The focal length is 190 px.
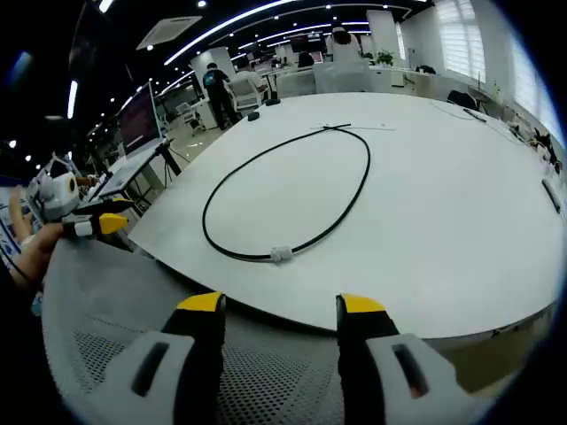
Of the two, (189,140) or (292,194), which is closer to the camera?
(292,194)

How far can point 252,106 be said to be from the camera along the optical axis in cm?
246.7

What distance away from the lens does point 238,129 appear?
77.7 cm

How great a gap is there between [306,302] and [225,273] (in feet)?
0.457

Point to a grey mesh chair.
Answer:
[133,310]

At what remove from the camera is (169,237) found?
0.384 m

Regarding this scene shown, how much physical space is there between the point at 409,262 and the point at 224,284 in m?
0.279

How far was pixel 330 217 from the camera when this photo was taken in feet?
1.011

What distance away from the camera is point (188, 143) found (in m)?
3.495

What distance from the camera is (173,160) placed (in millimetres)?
707

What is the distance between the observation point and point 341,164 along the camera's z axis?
403 mm

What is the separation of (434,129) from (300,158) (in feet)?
1.614

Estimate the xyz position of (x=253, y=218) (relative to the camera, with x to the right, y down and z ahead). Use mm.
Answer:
(-57, 6, 354)

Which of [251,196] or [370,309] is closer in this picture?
[370,309]

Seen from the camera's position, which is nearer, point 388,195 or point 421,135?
point 388,195

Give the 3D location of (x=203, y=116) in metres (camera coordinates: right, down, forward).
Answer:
(-1.798, -2.204, 3.501)

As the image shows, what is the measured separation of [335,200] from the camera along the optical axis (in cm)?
33.2

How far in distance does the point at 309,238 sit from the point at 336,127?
430mm
